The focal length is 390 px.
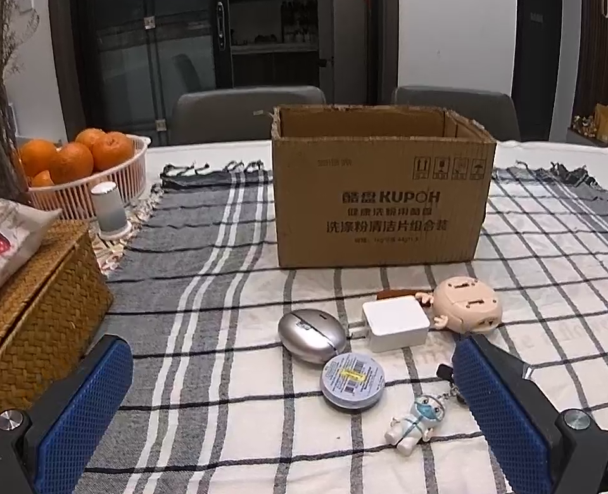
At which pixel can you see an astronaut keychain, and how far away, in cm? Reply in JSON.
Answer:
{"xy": [414, 424], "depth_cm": 24.6}

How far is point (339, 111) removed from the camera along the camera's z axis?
0.472 metres

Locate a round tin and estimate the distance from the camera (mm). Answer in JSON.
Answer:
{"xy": [353, 380], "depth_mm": 282}

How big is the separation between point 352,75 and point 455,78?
0.496 m

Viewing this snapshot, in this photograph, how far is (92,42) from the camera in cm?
145.6

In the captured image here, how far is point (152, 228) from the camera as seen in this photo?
0.511m

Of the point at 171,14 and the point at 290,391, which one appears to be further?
the point at 171,14

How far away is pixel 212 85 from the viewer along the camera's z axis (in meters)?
1.634

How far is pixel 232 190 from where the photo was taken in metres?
0.617

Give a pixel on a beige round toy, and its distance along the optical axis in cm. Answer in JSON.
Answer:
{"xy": [467, 304], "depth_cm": 32.4}

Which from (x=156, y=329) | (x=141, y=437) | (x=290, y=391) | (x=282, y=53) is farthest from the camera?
(x=282, y=53)

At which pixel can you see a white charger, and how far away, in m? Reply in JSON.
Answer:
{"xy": [394, 326], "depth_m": 0.325}

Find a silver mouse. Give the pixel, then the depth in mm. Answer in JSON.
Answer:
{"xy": [313, 335], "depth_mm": 311}

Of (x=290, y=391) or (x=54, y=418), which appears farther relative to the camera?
(x=290, y=391)

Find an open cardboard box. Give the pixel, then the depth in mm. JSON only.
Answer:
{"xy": [382, 195], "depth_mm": 382}

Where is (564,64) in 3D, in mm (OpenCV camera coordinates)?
(2075, -1397, 2317)

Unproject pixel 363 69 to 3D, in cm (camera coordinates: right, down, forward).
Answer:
(29.4, -84.8, 172.5)

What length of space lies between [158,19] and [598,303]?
5.965ft

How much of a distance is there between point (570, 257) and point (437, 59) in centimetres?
136.4

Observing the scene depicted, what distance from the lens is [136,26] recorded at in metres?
1.442

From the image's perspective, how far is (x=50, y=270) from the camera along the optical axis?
27.5 centimetres

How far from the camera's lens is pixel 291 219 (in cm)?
39.6

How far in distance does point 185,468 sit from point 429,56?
1709 millimetres
